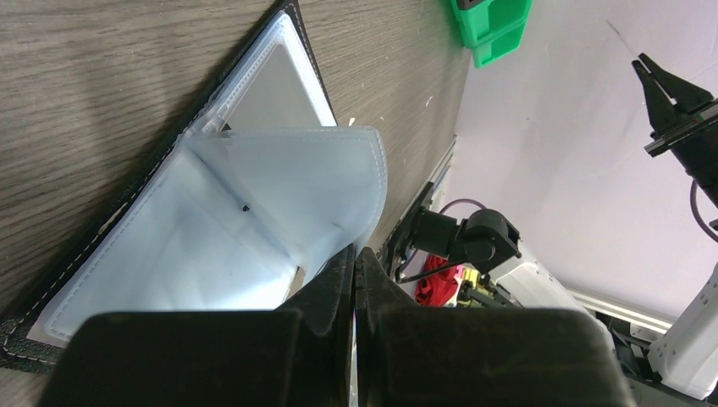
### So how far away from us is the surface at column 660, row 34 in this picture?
roughly 0.562 metres

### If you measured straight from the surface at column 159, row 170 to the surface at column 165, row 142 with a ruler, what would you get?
roughly 0.010 metres

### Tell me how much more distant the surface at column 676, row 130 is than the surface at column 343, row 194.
roughly 0.232 metres

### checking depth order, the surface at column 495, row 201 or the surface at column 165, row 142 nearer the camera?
the surface at column 165, row 142

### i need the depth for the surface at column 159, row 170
roughly 0.122 metres

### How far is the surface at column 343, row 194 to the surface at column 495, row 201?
roughly 0.734 metres

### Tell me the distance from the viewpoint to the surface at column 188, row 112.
roughly 0.125 metres

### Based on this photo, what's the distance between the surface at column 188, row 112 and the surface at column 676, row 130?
roughly 0.467 metres

